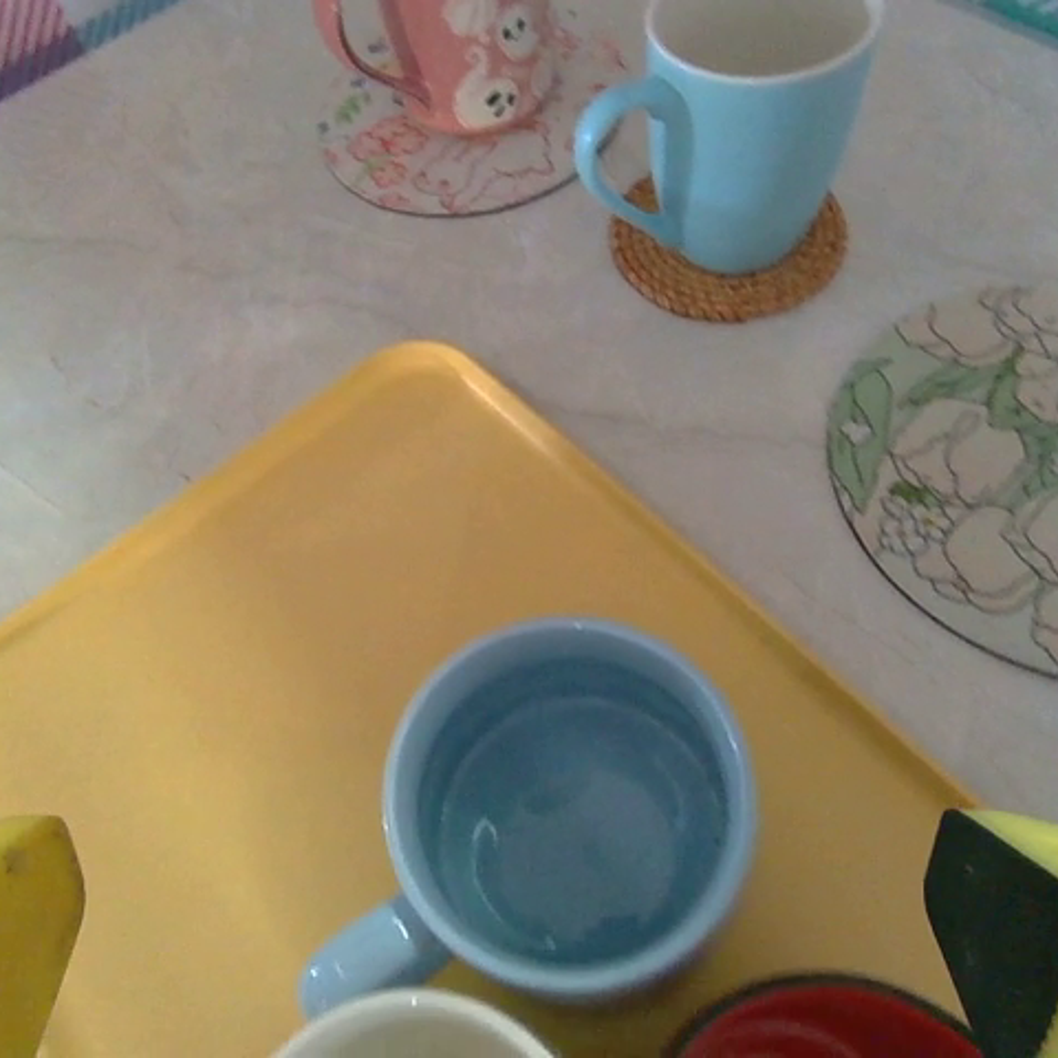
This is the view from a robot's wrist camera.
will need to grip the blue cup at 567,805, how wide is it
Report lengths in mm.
About 90 millimeters.
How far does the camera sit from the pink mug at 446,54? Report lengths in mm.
About 415 millimeters.
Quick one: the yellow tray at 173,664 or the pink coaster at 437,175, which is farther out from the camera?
The pink coaster.
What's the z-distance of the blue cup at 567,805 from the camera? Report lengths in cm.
About 28.6 centimeters.
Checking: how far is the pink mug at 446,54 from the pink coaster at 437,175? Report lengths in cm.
About 5.8 centimeters.
